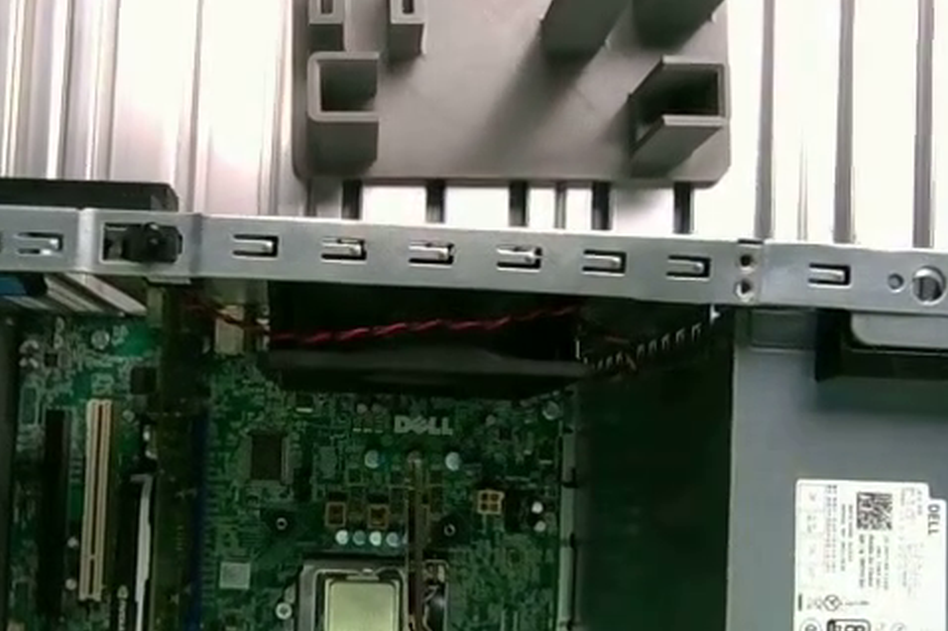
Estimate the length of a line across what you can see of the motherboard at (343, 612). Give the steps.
Physical span ≈ 24.2 cm
Edge pixels: (9, 589), (553, 627)
Span in the image = √((553 − 9)² + (627 − 589)²) = 545 px
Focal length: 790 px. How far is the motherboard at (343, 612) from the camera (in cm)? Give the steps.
Distance = focal length × physical span ÷ span in the image = 790 × 24.2 ÷ 545 = 35.1 cm
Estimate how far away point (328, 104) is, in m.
0.349
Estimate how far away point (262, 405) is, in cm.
35.2
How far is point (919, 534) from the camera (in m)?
0.213
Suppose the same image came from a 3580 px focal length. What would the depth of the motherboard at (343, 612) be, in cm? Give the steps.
Distance = focal length × physical span ÷ span in the image = 3580 × 24.2 ÷ 545 = 159.0 cm
